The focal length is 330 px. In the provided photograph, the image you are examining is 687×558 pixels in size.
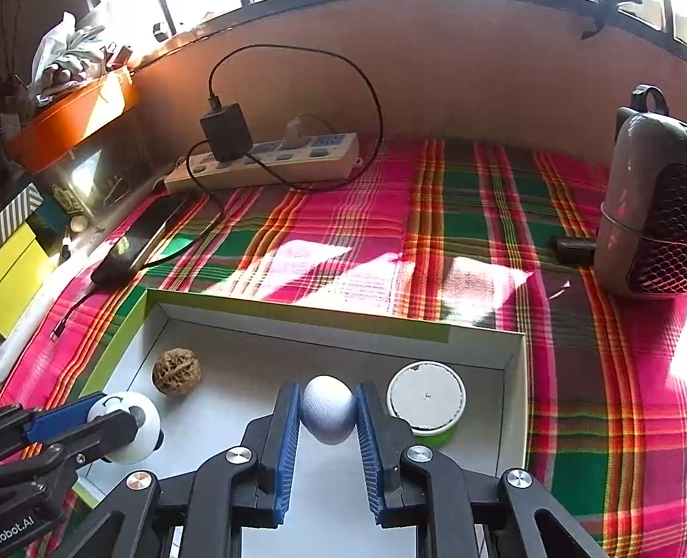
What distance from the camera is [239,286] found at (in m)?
0.244

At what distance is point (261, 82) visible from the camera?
396 millimetres

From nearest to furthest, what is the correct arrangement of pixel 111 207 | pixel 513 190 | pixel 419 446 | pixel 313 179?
pixel 419 446
pixel 513 190
pixel 313 179
pixel 111 207

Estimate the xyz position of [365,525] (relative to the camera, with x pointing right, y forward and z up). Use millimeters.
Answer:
(12, 120, -112)

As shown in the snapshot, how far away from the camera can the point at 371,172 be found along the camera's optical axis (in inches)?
13.43

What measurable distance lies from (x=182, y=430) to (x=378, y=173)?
297mm

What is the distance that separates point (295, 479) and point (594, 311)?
8.53 inches

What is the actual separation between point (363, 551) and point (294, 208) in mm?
281

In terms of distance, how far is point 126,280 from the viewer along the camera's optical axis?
283mm

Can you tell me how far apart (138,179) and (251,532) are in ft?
1.863

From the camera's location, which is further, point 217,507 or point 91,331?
point 91,331

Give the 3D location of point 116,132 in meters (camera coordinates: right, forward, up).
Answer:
(-0.365, 0.409, 0.254)

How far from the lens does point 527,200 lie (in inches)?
10.84

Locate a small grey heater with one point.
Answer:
(664, 202)

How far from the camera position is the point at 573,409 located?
139mm

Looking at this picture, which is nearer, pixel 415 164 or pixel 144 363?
pixel 144 363

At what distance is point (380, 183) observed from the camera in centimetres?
32.0

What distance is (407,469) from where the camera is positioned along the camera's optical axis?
73 mm
